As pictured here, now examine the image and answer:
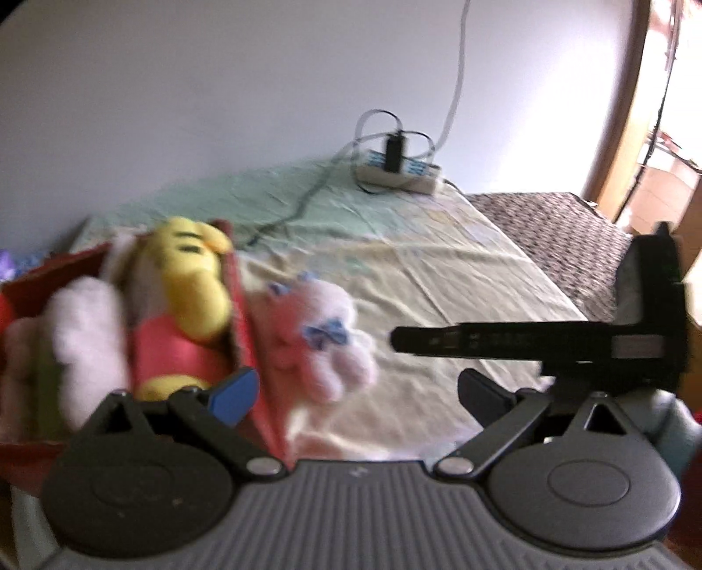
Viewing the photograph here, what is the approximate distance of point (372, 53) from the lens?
0.54 m

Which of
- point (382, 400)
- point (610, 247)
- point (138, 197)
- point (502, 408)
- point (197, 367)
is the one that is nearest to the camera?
point (502, 408)

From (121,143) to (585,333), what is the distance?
2.390 feet

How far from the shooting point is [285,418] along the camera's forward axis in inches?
10.53

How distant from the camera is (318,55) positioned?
505mm

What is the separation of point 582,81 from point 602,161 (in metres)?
0.40

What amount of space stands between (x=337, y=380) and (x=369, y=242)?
0.802 ft

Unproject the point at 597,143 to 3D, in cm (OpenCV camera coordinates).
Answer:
(91.2, -58.0, 92.2)

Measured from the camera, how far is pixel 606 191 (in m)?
1.06

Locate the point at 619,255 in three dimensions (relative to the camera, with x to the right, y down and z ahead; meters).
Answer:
(0.783, -0.114, 0.765)

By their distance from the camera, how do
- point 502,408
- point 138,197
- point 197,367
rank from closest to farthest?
point 502,408, point 197,367, point 138,197

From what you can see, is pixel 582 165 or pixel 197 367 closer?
pixel 197 367

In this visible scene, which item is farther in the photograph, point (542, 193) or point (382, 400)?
point (542, 193)

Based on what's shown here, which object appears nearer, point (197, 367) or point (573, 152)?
point (197, 367)

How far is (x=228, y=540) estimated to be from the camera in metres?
0.04

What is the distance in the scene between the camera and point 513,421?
7.7cm

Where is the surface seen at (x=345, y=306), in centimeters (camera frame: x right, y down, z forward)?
(-1.5, 1.2, 30.7)

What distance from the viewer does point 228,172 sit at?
605 millimetres

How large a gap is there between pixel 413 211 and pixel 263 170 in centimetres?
32.7

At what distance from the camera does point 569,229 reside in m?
0.82

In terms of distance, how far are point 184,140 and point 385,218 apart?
1.384 ft

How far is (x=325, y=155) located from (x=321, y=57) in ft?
0.73

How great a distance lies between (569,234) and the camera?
2.652 ft
